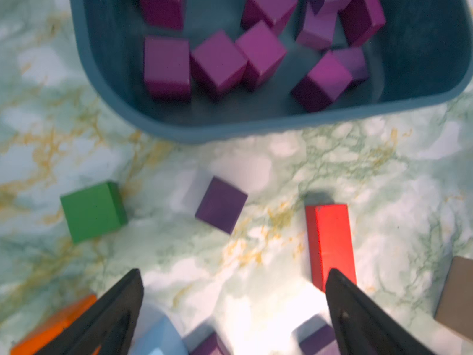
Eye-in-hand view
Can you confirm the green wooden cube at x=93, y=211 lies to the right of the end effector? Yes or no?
No

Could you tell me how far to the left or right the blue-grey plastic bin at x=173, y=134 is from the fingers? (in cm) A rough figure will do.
Left 3 cm

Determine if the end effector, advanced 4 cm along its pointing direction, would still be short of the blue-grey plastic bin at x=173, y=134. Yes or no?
No

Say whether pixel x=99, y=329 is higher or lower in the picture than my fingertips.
Lower

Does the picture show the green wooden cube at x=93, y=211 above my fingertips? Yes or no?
Yes

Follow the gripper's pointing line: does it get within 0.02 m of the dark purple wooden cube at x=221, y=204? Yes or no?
Yes

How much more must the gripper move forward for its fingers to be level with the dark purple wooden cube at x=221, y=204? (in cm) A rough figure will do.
5 cm

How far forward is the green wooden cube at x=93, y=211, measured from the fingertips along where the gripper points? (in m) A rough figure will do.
0.04 m

